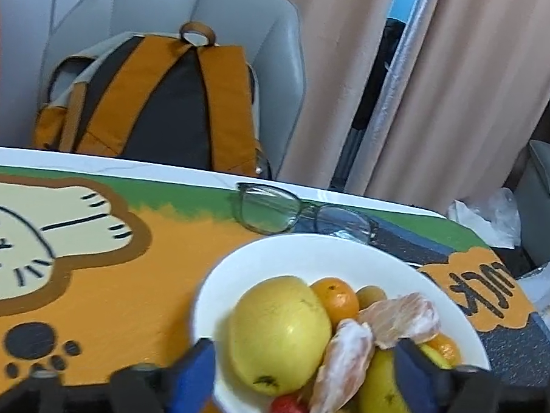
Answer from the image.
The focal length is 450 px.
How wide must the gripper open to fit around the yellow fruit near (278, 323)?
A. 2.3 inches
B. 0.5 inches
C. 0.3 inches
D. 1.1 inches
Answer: A
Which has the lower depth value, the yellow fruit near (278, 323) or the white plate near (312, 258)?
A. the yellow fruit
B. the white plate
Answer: A
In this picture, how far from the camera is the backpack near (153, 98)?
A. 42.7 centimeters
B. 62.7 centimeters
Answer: B
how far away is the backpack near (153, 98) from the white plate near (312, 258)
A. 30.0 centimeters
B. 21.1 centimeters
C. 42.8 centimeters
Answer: C
